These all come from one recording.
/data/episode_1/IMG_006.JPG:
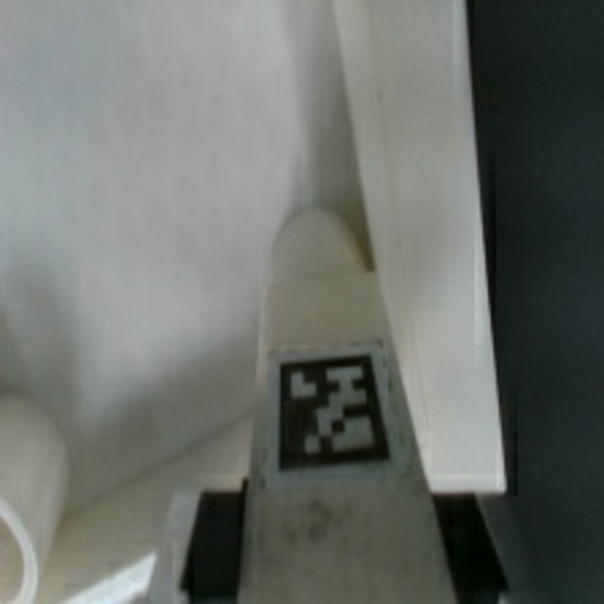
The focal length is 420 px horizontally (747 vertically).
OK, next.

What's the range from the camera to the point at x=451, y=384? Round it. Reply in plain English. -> The point at x=451, y=384 sits 12 centimeters from the camera.
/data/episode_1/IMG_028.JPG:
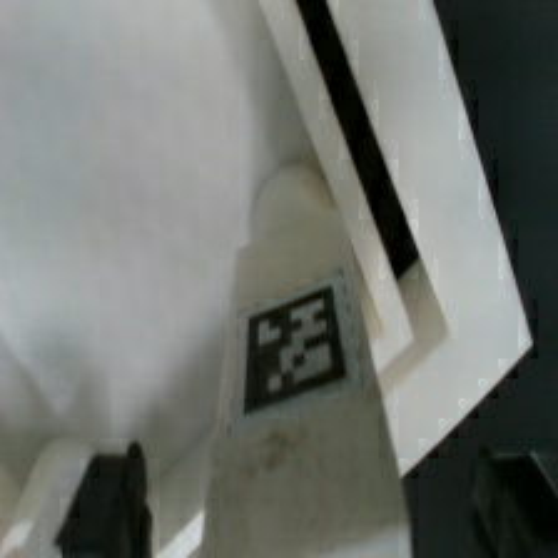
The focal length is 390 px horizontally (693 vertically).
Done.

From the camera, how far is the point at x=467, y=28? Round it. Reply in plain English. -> The estimated depth of the point at x=467, y=28 from the camera is 12 centimeters.
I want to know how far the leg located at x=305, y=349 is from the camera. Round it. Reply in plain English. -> The camera is separated from the leg located at x=305, y=349 by 8 centimeters.
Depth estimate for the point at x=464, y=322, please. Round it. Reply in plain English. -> Relative to the camera, the point at x=464, y=322 sits at a depth of 12 centimeters.
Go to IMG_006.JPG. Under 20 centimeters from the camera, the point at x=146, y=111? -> yes
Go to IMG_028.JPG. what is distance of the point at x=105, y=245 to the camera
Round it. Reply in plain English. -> Measured from the camera, the point at x=105, y=245 is 14 centimeters away.
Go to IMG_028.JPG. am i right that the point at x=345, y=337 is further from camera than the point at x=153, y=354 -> no
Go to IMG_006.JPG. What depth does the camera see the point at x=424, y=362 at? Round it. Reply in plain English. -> Along the camera's viewing axis, the point at x=424, y=362 is 12 centimeters out.
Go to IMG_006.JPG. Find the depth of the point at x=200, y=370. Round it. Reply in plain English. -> Measured from the camera, the point at x=200, y=370 is 15 centimeters away.
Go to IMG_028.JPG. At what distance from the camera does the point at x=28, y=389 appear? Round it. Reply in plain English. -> Measured from the camera, the point at x=28, y=389 is 15 centimeters away.
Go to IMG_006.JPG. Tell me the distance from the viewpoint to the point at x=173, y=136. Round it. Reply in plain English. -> The image puts the point at x=173, y=136 at a depth of 13 centimeters.
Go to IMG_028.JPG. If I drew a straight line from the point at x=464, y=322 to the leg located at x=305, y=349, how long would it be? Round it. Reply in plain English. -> Going straight from the point at x=464, y=322 to the leg located at x=305, y=349 covers 6 centimeters.
